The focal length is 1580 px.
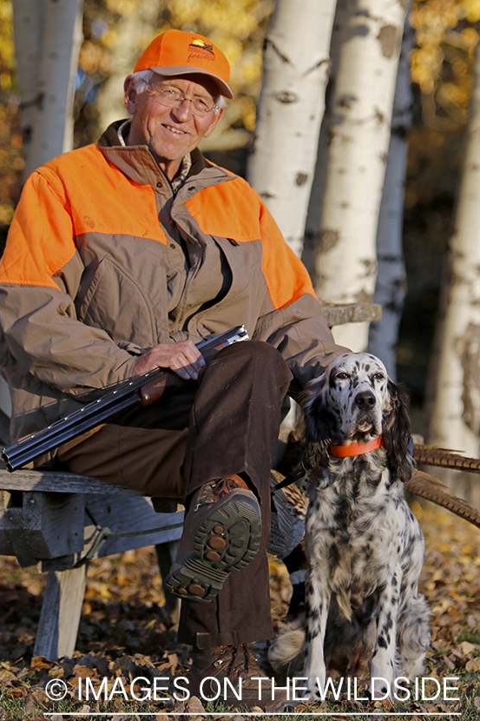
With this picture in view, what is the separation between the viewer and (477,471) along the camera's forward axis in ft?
23.0

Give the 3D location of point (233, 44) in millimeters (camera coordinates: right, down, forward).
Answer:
(-119, -5399, 27030)

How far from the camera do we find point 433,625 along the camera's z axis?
8.17 m

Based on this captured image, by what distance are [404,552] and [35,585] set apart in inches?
183

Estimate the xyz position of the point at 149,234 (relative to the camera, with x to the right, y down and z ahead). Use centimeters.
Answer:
(-39, -54, 675)

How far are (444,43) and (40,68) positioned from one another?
1714 centimetres

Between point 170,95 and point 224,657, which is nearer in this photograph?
point 224,657

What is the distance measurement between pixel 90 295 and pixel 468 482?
900 cm

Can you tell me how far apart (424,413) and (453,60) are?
14.3 metres

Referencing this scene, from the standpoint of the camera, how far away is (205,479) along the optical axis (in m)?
5.05

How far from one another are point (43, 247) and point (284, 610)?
3.08 meters

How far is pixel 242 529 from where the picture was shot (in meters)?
4.73

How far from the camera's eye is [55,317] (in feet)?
20.3

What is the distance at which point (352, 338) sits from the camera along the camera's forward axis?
10.2 m

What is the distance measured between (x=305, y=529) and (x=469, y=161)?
904 centimetres

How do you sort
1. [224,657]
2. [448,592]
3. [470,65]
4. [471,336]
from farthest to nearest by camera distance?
1. [470,65]
2. [471,336]
3. [448,592]
4. [224,657]

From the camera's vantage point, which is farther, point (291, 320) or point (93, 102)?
point (93, 102)

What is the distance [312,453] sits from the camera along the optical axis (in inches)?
244

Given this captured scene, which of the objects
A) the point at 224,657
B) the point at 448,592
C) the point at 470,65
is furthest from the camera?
the point at 470,65

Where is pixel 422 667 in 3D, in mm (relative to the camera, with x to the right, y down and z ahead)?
(750, 1262, 6512)

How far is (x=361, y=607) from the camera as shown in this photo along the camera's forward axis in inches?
247

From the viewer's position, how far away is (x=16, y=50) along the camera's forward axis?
13.3m

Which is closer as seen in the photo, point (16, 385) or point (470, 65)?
point (16, 385)
